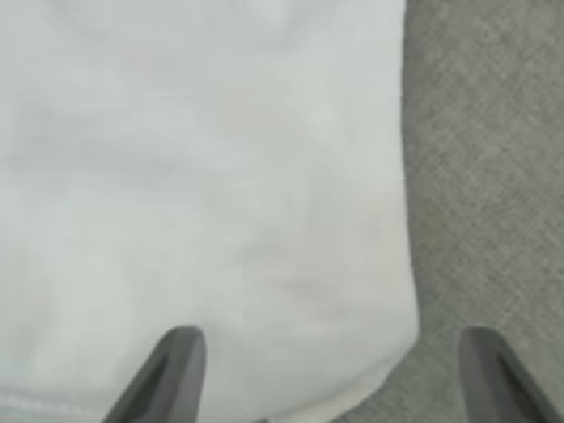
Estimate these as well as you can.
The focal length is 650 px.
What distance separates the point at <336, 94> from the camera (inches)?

4.8

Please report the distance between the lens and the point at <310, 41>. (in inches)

4.8

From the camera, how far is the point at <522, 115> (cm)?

14.9

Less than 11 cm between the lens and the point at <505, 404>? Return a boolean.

true

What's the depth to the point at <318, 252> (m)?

0.119

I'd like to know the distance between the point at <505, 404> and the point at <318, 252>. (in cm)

4.7

